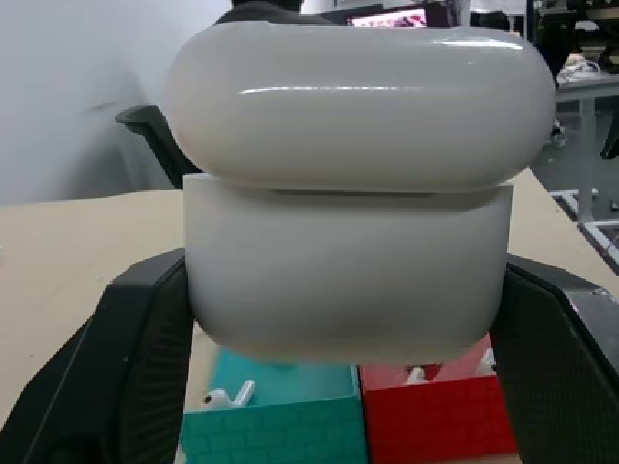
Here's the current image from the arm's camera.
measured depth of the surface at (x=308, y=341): 0.09 meters
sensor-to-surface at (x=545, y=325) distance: 0.08 meters
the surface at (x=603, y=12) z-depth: 0.29 meters
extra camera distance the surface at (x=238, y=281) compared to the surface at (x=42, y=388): 0.02 meters
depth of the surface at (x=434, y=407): 0.22 meters
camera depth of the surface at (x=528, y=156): 0.08 meters
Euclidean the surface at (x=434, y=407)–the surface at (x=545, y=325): 0.15 meters
